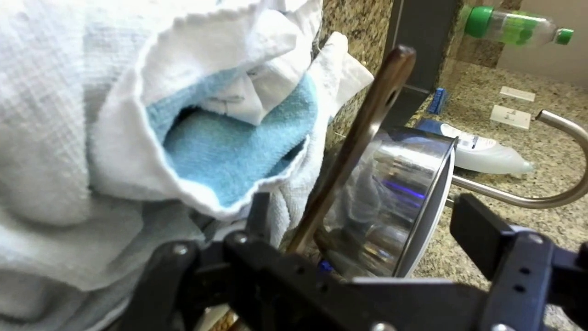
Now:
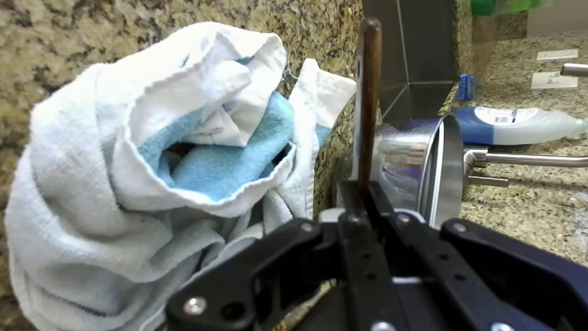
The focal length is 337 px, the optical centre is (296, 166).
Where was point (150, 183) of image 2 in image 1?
[156, 173]
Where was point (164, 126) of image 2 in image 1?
[186, 85]
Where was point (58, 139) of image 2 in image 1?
[10, 64]
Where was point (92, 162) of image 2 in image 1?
[64, 118]
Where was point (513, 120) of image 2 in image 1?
[473, 146]
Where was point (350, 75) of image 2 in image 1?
[363, 63]
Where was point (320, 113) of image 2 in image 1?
[328, 98]
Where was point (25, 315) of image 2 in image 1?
out of view
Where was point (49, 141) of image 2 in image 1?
out of view
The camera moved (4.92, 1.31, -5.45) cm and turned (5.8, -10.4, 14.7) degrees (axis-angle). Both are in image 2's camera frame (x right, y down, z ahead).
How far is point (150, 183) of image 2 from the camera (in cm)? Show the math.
Match in image 1: (156, 173)
Lens distortion: small
Without the rotation = (156, 173) rotated by (-5.8, 10.4, -14.7) degrees = (232, 232)
Parallax in x = 232 − 150 = 82 px
Pixels from centre = 232 − 296 = -64 px
Depth = (focal length × move right − pixels from centre × move ahead) / parallax = (337 × 4.92 − (-64) × (-5.45)) / 82 = (1658.04 − 348.8) / 82 = 1309.24 / 82 = 16.0 cm
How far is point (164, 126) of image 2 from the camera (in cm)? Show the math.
Match in image 1: (186, 85)
Lens distortion: small
Without the rotation = (186, 85) rotated by (-5.8, 10.4, -14.7) degrees = (240, 144)
Parallax in x = 240 − 164 = 76 px
Pixels from centre = 240 − 296 = -56 px
Depth = (focal length × move right − pixels from centre × move ahead) / parallax = (337 × 4.92 − (-56) × (-5.45)) / 76 = (1658.04 − 305.2) / 76 = 1352.84 / 76 = 17.8 cm
